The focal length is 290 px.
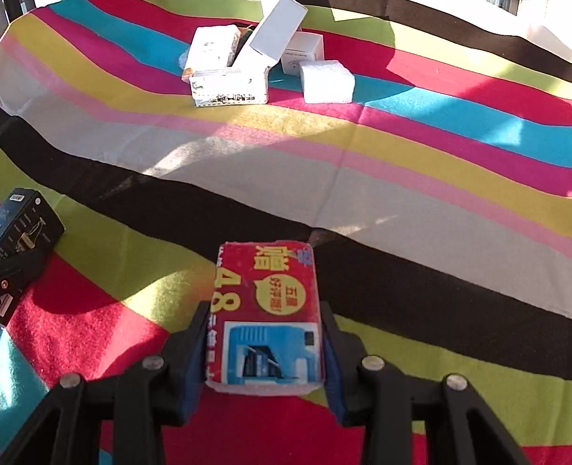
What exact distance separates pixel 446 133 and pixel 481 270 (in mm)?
152

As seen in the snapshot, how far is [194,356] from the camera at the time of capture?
81mm

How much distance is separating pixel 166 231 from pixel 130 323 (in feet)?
0.194

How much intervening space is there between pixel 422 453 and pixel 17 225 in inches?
9.39

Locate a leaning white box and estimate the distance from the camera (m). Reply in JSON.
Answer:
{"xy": [276, 32], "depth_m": 0.233}

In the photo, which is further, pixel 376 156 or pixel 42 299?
pixel 376 156

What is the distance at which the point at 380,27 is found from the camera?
292 millimetres

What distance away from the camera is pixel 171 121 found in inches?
9.58

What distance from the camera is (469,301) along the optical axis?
0.133 metres

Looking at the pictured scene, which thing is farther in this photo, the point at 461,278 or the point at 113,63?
the point at 113,63

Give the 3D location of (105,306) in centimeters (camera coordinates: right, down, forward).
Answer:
(-9.6, 3.9, 12.9)

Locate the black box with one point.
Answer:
(8, 234)

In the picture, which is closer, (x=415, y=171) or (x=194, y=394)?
(x=194, y=394)

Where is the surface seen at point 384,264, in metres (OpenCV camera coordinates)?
(0.053, 0.017, 0.148)

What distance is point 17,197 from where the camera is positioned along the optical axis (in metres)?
0.122

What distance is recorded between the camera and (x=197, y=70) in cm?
24.5

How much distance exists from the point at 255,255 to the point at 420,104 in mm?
258

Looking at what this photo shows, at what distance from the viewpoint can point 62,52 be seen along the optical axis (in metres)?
0.239

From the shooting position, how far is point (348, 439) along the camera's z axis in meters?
0.095
